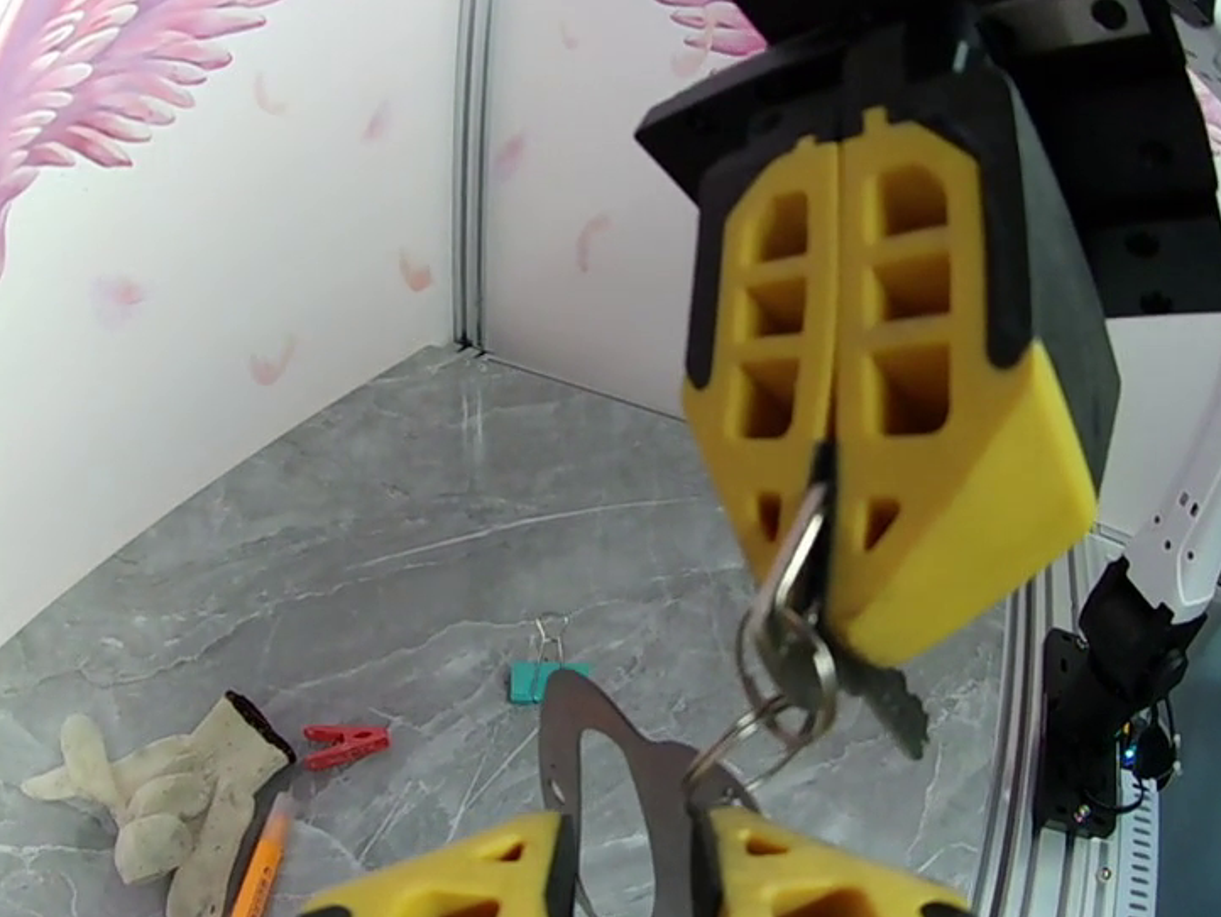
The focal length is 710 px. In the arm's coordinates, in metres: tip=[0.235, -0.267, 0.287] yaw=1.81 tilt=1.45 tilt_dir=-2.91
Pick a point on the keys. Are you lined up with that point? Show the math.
Keys: pixel (790, 648)
Where the gripper would land, going straight down: below the picture
Offset right in the picture ≈ 0.012 m
Offset up in the picture ≈ 0.007 m
Picture right, in the arm's axes = (cos(yaw), sin(yaw)) = (cos(1.81), sin(1.81)) = (-0.237, 0.972)
Picture up, in the arm's axes = (-sin(yaw), cos(yaw)) = (-0.972, -0.237)
Move = offset right × picture right + offset up × picture up = 0.012 × (-0.237, 0.972) + 0.007 × (-0.972, -0.237) = (-0.010, 0.010) m
Goal = tip + move = (0.235, -0.267) + (-0.010, 0.010) = (0.225, -0.257) m
Distance to move = √((-0.010)² + 0.010²) = 0.014 m
Lined up (within 0.02 m)? 0.014 < 0.02, so yes
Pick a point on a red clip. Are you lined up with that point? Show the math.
Red clip: pixel (345, 743)
Where the gripper would land, going straight down: below the picture
Offset right in the picture ≈ -0.159 m
Offset up in the picture ≈ 0.180 m
Picture right, in the arm's axes = (cos(yaw), sin(yaw)) = (cos(1.81), sin(1.81)) = (-0.237, 0.972)
Picture up, in the arm's axes = (-sin(yaw), cos(yaw)) = (-0.972, -0.237)
Move = offset right × picture right + offset up × picture up = -0.159 × (-0.237, 0.972) + 0.180 × (-0.972, -0.237) = (-0.137, -0.197) m
Goal = tip + move = (0.235, -0.267) + (-0.137, -0.197) = (0.098, -0.464) m
Distance to move = √((-0.137)² + (-0.197)²) = 0.240 m
Lined up (within 0.02 m)? 0.240 ≥ 0.02, so no
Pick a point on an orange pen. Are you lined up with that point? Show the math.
Orange pen: pixel (251, 885)
Where the gripper would land, going straight down: below the picture
Offset right in the picture ≈ -0.192 m
Offset up in the picture ≈ 0.069 m
Picture right, in the arm's axes = (cos(yaw), sin(yaw)) = (cos(1.81), sin(1.81)) = (-0.237, 0.972)
Picture up, in the arm's axes = (-sin(yaw), cos(yaw)) = (-0.972, -0.237)
Move = offset right × picture right + offset up × picture up = -0.192 × (-0.237, 0.972) + 0.069 × (-0.972, -0.237) = (-0.022, -0.203) m
Goal = tip + move = (0.235, -0.267) + (-0.022, -0.203) = (0.213, -0.470) m
Distance to move = √((-0.022)² + (-0.203)²) = 0.204 m
Lined up (within 0.02 m)? 0.204 ≥ 0.02, so no
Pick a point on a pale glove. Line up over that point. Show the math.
Pale glove: pixel (166, 782)
Where the gripper would land, going straight down: below the picture
Offset right in the picture ≈ -0.254 m
Offset up in the picture ≈ 0.109 m
Picture right, in the arm's axes = (cos(yaw), sin(yaw)) = (cos(1.81), sin(1.81)) = (-0.237, 0.972)
Picture up, in the arm's axes = (-sin(yaw), cos(yaw)) = (-0.972, -0.237)
Move = offset right × picture right + offset up × picture up = -0.254 × (-0.237, 0.972) + 0.109 × (-0.972, -0.237) = (-0.046, -0.273) m
Goal = tip + move = (0.235, -0.267) + (-0.046, -0.273) = (0.189, -0.540) m
Distance to move = √((-0.046)² + (-0.273)²) = 0.277 m
Already lined up (within 0.02 m)? 0.277 ≥ 0.02, so no
